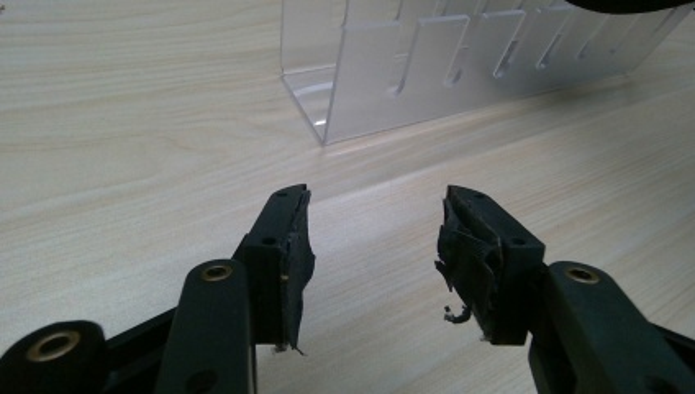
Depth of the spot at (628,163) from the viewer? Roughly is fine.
That's 24 centimetres.
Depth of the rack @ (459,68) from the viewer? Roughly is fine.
That's 19 centimetres.
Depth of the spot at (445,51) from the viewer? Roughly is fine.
That's 17 centimetres.
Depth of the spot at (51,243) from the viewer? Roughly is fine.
That's 14 centimetres.
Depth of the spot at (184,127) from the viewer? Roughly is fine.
That's 19 centimetres.
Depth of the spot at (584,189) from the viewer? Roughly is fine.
That's 21 centimetres.
